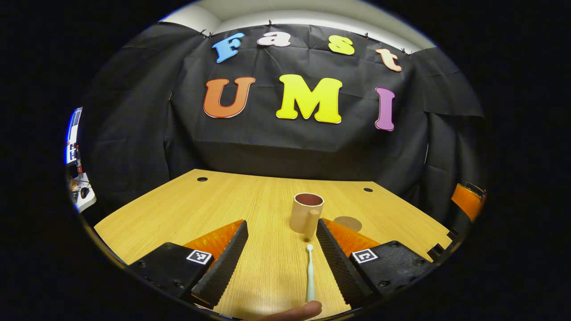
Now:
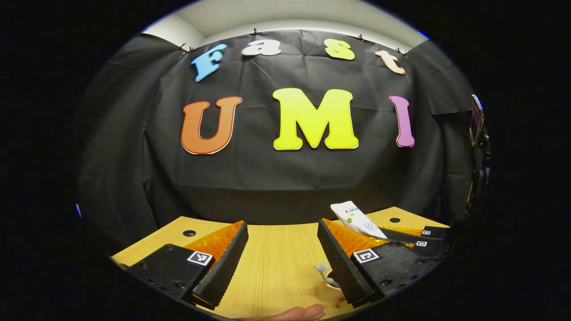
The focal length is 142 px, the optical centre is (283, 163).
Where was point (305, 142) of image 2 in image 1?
[300, 114]
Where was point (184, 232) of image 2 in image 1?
[197, 179]
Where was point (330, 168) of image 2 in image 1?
[315, 135]
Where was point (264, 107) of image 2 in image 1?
[272, 87]
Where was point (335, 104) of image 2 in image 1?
[327, 89]
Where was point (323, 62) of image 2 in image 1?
[324, 55]
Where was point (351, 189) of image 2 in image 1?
[331, 153]
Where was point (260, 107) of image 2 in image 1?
[269, 86]
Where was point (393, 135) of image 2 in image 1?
[373, 118]
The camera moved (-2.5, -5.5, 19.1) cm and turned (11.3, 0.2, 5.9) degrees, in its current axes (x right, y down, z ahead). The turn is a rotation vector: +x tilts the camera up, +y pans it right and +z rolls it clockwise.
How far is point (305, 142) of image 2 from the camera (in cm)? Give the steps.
In image 1: (300, 114)
Lens distortion: too large to triangulate
Depth ≈ 49.5 cm
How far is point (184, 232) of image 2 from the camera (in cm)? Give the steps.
In image 1: (197, 179)
Lens distortion: too large to triangulate
Depth ≈ 34.3 cm
